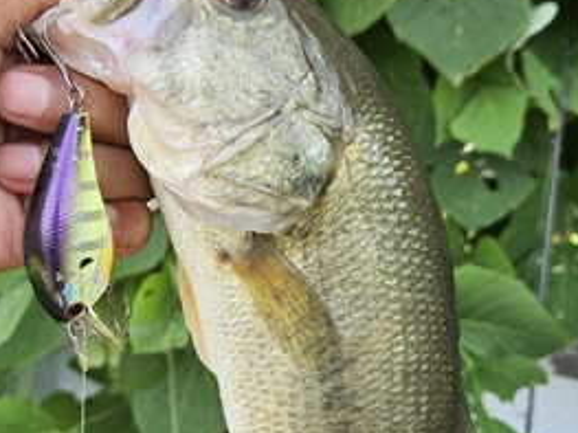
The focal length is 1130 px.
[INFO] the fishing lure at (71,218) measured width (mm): 20
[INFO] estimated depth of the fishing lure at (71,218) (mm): 281
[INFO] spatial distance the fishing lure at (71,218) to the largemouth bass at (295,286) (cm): 6.7
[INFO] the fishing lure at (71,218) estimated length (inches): 3.2
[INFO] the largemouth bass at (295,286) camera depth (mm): 313
